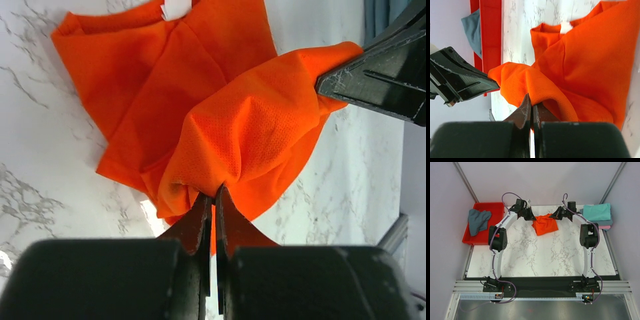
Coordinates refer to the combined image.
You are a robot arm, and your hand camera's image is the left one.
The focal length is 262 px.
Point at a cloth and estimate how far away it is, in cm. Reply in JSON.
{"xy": [246, 133], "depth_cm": 15.3}
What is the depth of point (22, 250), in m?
0.181
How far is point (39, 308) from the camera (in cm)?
2.9
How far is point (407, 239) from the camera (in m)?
0.763
